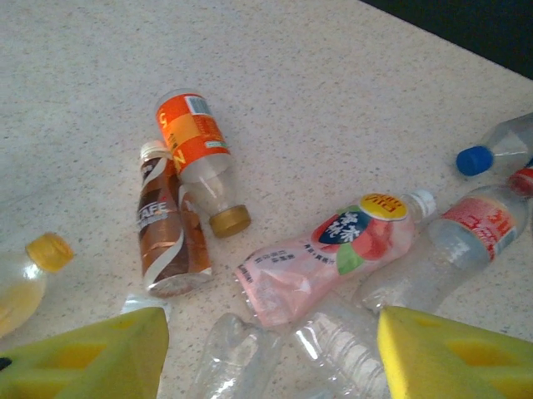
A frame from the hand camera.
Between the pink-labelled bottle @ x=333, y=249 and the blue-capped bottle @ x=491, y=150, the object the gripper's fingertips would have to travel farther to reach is the blue-capped bottle.
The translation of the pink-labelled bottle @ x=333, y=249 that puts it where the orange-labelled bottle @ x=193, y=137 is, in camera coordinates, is 130 mm left, 105 mm up and 39 mm forward.
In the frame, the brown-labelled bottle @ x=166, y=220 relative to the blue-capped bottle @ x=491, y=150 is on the left.
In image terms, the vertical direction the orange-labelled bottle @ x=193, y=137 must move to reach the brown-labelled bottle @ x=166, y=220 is down.
